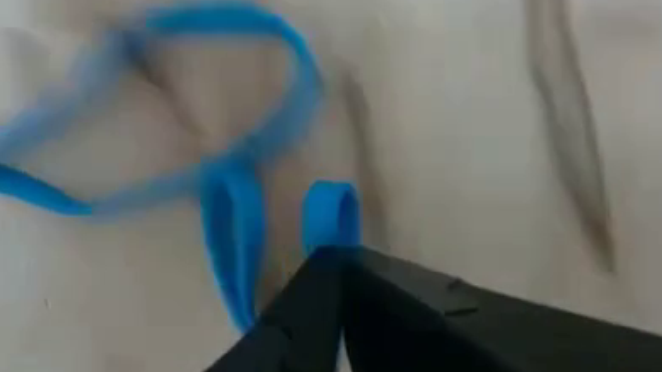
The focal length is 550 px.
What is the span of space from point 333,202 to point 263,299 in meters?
0.027

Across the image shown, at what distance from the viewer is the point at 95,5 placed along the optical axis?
0.113m

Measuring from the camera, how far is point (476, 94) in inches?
4.39

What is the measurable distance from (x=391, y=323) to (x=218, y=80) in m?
0.064

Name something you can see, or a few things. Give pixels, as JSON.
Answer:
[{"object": "bright blue rubber band", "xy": [184, 138]}]

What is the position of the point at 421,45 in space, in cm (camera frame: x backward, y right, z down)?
(-11.1, 1.8, -2.8)

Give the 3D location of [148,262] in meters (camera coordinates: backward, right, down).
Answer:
(-0.120, -0.041, 0.017)

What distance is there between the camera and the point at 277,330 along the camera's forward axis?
69 millimetres

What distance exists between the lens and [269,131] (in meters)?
0.114

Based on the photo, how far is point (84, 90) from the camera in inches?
4.55

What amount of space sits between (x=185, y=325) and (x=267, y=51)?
0.206 feet

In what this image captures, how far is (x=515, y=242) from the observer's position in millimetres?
115

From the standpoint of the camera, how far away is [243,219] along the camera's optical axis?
11.6 centimetres

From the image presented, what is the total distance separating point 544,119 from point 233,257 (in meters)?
0.070

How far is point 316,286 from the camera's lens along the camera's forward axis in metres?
0.084
